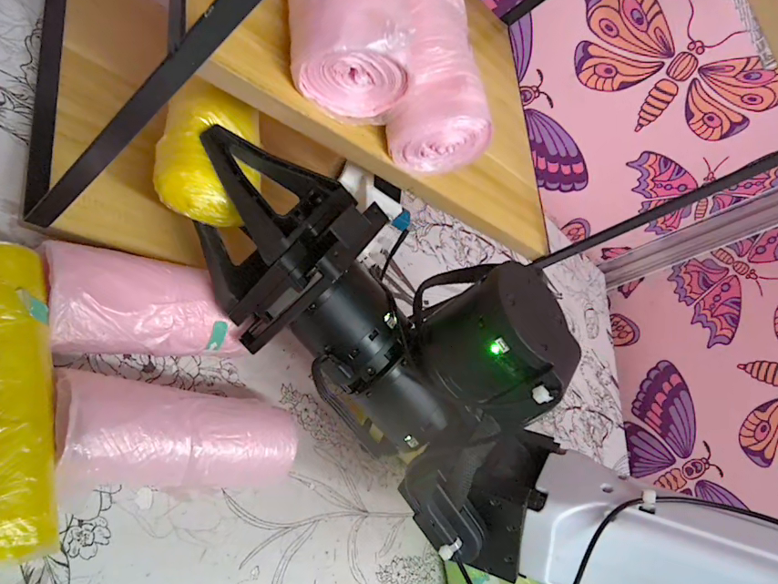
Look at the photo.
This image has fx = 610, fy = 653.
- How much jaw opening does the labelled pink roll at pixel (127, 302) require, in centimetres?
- Around 5 centimetres.
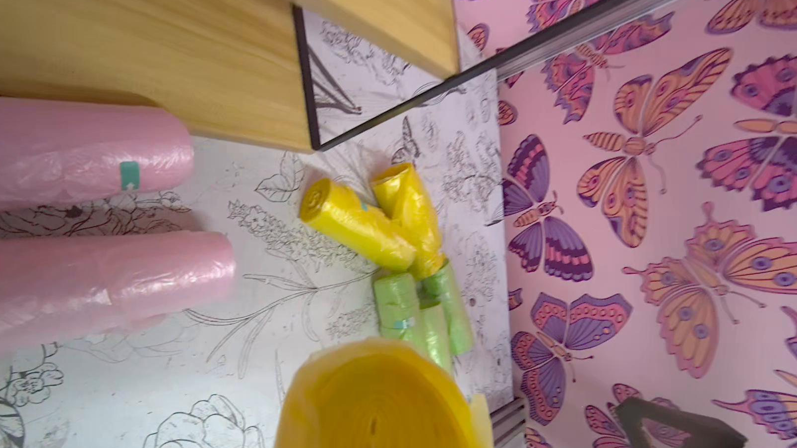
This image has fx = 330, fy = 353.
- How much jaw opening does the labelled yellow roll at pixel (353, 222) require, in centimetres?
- Around 5 centimetres.
